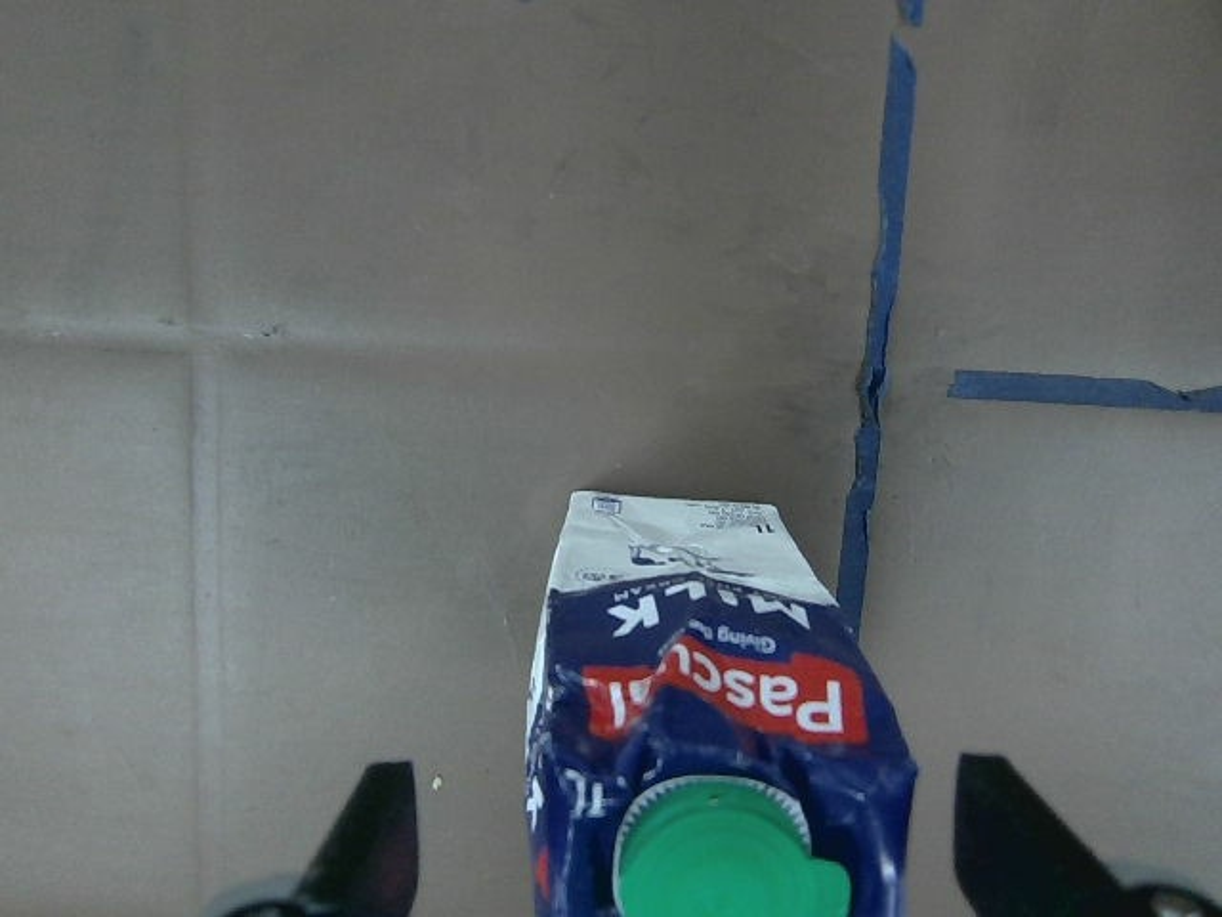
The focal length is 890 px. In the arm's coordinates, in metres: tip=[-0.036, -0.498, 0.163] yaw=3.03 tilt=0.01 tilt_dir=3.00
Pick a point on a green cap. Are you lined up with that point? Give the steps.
Green cap: at (707, 845)
Spot straight below the gripper: (680, 780)
Gap right in the picture ≈ 0.003 m
Gap up in the picture ≈ 0.002 m
Picture right, in the arm's axes = (cos(yaw), sin(yaw)) = (cos(3.03), sin(3.03)) = (-0.994, 0.111)
Picture up, in the arm's axes = (-sin(yaw), cos(yaw)) = (-0.111, -0.994)
Move = gap right × picture right + gap up × picture up = 0.003 × (-0.994, 0.111) + 0.002 × (-0.111, -0.994) = (-0.003, -0.002) m
Target = tip + move = (-0.036, -0.498) + (-0.003, -0.002) = (-0.039, -0.500) m
Distance to move = √((-0.003)² + (-0.002)²) = 0.004 m
Lined up (within 0.02 m)? 0.004 < 0.02, so yes
